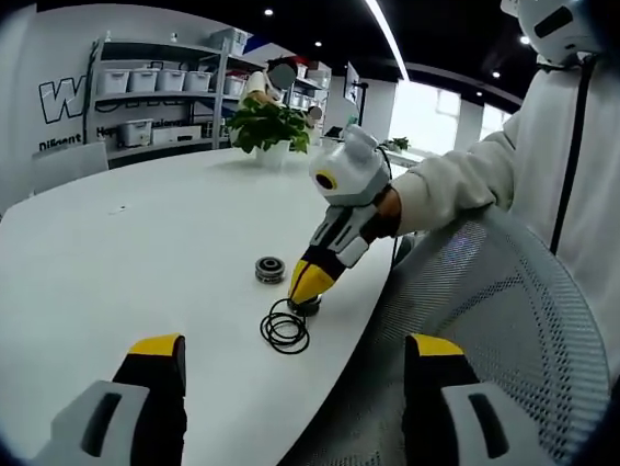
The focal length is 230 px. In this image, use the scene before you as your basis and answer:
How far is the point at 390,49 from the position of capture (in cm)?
342.2

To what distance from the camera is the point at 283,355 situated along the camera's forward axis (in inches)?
8.34

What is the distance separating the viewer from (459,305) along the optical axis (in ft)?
0.631

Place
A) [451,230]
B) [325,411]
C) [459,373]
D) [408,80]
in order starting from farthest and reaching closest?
[408,80] → [451,230] → [325,411] → [459,373]

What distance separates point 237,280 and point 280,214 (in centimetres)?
25.2

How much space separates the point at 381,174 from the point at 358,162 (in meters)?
0.030

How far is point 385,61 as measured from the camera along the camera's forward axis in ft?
13.015

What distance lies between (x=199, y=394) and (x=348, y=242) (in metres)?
0.209

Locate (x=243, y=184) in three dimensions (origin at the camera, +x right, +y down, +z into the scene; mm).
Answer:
(-211, -154, 708)

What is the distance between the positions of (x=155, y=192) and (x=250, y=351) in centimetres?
58.8

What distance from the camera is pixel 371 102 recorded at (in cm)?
503.5

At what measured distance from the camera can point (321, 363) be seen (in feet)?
0.685

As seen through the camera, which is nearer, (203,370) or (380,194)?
(203,370)

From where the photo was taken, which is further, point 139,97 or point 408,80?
point 408,80

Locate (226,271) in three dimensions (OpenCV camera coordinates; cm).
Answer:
(-12.2, 5.6, 31.9)

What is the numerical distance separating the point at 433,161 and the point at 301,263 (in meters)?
0.230

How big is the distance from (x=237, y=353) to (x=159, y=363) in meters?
0.153

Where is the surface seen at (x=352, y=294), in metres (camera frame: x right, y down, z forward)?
(0.060, 0.086, 0.314)

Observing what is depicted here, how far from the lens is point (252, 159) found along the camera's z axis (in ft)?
3.648

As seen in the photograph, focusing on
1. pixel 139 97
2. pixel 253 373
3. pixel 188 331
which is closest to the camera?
pixel 253 373

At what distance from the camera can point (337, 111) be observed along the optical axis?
5296 millimetres

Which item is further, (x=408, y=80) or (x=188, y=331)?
(x=408, y=80)

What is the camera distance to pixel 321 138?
222.5 cm
